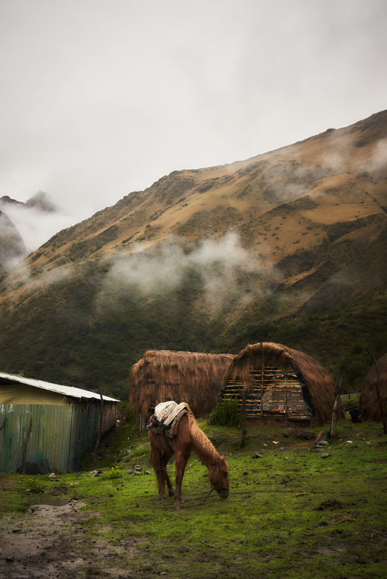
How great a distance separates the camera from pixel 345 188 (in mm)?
70768

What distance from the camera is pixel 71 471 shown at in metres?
14.3

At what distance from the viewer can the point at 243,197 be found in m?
77.7

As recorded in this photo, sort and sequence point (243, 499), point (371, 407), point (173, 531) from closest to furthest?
point (173, 531) → point (243, 499) → point (371, 407)

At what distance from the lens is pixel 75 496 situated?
8.93m

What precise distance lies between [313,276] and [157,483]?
1882 inches

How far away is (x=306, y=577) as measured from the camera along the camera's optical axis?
14.3ft

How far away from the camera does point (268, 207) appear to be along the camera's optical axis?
241ft

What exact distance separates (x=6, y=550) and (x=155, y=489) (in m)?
4.63

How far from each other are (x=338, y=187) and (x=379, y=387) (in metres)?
60.9

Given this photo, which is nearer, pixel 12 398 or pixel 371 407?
pixel 12 398

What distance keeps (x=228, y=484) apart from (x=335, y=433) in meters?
6.72

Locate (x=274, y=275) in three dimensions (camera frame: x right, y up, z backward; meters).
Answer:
(11.17, 1.98, -59.49)

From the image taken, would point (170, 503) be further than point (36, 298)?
No

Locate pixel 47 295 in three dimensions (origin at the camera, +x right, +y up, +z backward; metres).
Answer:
(-21.43, -0.94, -61.01)

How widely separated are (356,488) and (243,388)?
663 cm

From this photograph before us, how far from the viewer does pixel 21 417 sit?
1123 cm

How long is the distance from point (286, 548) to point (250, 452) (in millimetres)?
7965

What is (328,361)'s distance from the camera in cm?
3135

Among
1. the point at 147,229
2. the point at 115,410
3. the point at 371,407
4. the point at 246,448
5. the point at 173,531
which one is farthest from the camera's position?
the point at 147,229

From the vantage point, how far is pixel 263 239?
65362mm

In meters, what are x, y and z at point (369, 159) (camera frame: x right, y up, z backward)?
(31.91, 23.78, -79.07)

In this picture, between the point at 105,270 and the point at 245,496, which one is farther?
the point at 105,270
